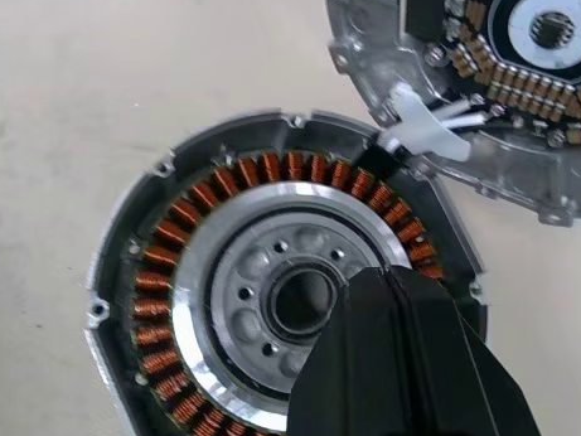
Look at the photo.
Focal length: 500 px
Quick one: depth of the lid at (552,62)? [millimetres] about 96 mm
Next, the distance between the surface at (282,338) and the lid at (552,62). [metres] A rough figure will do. about 0.08 m
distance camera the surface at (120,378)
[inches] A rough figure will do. about 4 in
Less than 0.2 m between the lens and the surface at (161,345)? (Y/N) Y
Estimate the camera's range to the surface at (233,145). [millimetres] about 126 mm
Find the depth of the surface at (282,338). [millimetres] about 117 mm
